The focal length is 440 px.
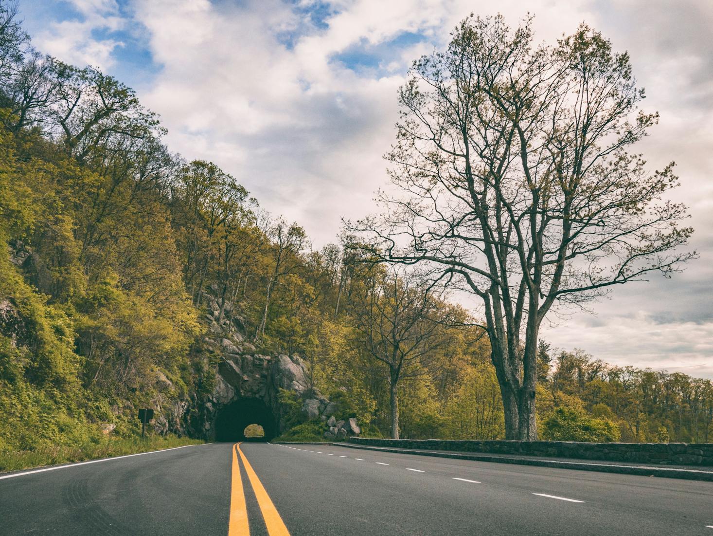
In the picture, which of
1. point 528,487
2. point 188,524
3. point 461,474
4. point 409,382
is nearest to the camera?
point 188,524

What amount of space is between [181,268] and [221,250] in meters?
12.2

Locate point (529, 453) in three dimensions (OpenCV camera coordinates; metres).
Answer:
(5.80, 6.22, 14.77)

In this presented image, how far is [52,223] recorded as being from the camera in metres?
25.2

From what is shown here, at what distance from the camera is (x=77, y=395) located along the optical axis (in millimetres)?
22719

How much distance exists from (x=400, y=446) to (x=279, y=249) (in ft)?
109

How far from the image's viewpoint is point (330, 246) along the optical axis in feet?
208

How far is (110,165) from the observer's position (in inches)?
1297

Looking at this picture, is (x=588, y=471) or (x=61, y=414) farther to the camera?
(x=61, y=414)

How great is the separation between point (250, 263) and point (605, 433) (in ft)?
124

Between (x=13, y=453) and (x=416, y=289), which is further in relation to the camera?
(x=416, y=289)

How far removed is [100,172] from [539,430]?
1571 inches

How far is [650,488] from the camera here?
276 inches

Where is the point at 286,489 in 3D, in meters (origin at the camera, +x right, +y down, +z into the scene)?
(-0.99, 3.15, 6.26)

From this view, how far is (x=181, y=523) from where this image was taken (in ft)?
13.0

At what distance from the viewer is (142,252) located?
1232 inches

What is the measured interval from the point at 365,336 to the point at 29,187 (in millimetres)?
25631

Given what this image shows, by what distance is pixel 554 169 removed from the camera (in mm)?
18391

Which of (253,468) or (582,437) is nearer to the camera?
(253,468)

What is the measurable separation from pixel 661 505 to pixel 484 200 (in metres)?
16.9

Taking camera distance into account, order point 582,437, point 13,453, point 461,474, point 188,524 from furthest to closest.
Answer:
point 582,437
point 13,453
point 461,474
point 188,524

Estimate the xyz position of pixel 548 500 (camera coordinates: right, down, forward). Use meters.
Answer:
(2.33, 2.81, 5.33)

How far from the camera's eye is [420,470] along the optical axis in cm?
972
